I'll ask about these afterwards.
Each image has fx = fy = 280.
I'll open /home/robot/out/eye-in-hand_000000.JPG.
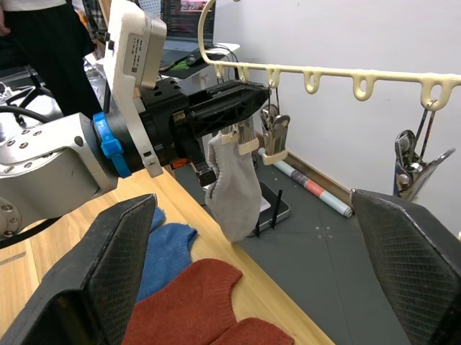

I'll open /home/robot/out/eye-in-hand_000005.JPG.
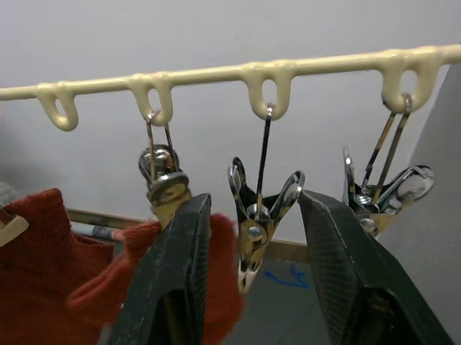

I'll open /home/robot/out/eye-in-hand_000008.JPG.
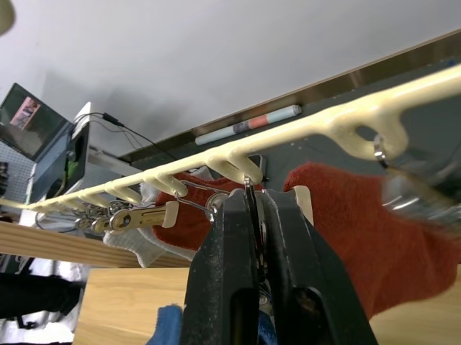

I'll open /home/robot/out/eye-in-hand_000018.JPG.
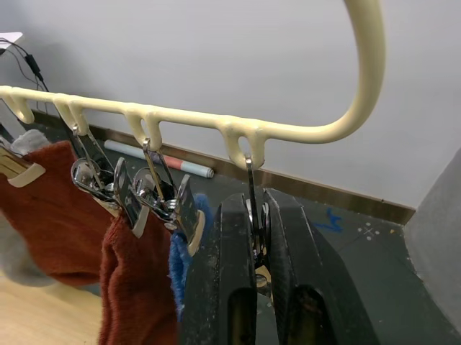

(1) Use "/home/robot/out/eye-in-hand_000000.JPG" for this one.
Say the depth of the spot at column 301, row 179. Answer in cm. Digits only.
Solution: 131.5
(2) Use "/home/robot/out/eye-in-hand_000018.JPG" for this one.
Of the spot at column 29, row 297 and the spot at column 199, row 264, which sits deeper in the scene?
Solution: spot at column 29, row 297
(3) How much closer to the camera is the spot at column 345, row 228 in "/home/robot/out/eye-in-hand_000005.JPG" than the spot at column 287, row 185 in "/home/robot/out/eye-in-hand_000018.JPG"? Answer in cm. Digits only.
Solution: 102.1
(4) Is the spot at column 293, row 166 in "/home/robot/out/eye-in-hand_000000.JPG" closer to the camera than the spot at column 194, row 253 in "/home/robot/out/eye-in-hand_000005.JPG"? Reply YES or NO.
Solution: NO.
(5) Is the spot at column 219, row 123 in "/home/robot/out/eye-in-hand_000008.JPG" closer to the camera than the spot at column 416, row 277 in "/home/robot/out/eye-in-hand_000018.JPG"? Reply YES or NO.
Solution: NO.
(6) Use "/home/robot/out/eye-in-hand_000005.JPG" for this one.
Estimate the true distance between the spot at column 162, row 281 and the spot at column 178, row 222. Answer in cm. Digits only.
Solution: 2.0
